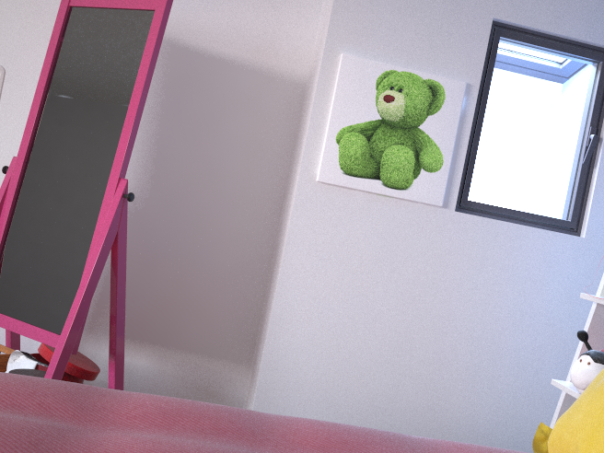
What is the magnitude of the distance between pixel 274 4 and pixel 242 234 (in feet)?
2.89

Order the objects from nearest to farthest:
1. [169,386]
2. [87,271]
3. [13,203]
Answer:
[87,271] < [13,203] < [169,386]

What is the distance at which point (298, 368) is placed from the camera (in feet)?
9.16

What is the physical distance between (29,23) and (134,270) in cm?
97

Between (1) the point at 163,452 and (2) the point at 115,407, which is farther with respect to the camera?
(2) the point at 115,407

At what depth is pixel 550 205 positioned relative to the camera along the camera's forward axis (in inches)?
116

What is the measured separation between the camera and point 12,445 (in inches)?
49.5

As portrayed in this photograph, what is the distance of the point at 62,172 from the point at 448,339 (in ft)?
4.65

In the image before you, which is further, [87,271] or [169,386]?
[169,386]

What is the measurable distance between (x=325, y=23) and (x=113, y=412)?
5.71ft

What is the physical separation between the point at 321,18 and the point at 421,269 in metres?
1.01

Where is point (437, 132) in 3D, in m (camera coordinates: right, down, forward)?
(0.47, -0.33, 2.80)

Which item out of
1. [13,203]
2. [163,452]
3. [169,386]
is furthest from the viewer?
[169,386]

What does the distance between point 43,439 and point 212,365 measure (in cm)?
183

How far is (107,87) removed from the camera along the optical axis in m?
2.60

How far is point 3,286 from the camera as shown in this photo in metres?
2.69

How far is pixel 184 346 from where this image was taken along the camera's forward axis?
3112 mm

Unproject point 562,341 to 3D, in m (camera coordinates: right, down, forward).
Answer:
(0.94, 0.41, 2.90)

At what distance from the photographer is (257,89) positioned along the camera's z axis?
3.10 meters

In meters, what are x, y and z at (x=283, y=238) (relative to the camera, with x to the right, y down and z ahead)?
(-0.07, 0.04, 2.89)

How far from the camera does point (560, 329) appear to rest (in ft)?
9.50

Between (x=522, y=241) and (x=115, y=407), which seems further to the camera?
(x=522, y=241)

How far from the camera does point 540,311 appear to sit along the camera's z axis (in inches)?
114
